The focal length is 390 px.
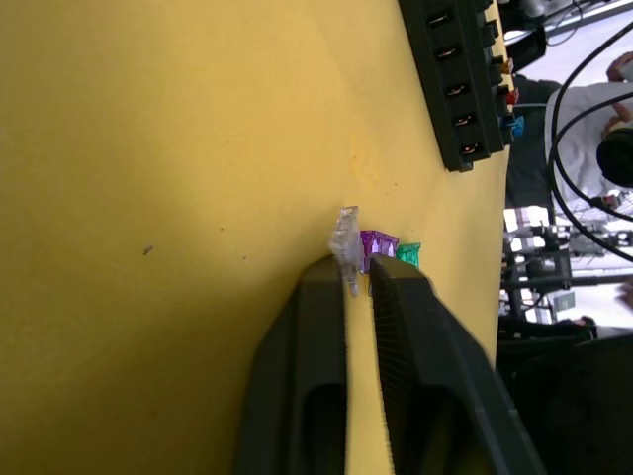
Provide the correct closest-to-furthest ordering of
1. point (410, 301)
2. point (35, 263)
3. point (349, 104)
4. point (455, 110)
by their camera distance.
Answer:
point (35, 263)
point (410, 301)
point (349, 104)
point (455, 110)

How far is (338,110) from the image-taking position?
11.3 centimetres

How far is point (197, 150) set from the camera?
0.231 ft

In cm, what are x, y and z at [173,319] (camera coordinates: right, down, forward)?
(-2.3, 1.4, 6.4)

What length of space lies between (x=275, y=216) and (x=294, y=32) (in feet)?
0.16

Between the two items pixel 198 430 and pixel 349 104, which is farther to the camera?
pixel 349 104

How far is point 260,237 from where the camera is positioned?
8.1 centimetres

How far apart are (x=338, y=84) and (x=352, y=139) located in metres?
0.02

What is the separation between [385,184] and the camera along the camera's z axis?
0.442 ft

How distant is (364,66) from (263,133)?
0.06m

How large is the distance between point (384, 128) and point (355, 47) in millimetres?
29

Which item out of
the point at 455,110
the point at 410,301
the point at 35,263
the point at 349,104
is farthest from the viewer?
the point at 455,110

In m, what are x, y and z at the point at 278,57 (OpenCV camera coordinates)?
(-0.009, -0.042, 0.092)

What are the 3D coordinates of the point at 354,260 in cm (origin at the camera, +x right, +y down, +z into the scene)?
(1.0, 0.6, 9.7)

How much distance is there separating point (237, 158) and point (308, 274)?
0.03 m

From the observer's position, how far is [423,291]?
0.07 m

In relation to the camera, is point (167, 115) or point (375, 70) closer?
point (167, 115)

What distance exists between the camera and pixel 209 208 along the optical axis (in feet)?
0.23

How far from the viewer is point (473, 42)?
6.73 inches

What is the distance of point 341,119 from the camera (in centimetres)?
11.3

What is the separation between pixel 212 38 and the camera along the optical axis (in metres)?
0.08

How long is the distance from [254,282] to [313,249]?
0.84 inches

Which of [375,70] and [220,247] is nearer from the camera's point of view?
[220,247]
